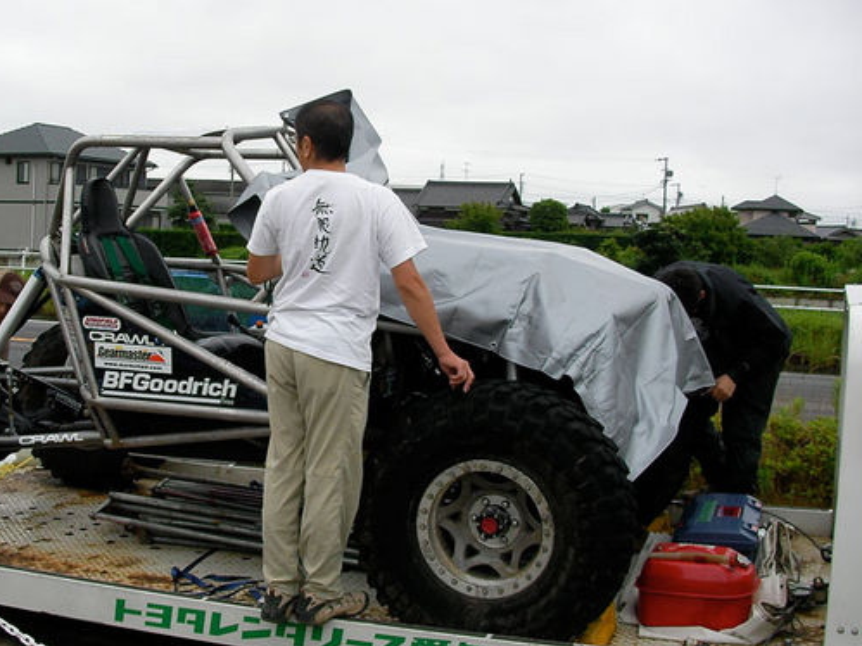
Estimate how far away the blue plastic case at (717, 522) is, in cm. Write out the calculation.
Endpoints: (679, 518), (760, 538)
Real size ≈ 35.7 cm
Size in the image = sqrt((760 - 679)^2 + (538 - 518)^2) = 83 px
Focal length ≈ 1100 px
Distance from the camera = focal length * real size / size in the image = 1100 * 35.7 / 83 = 473.1 cm
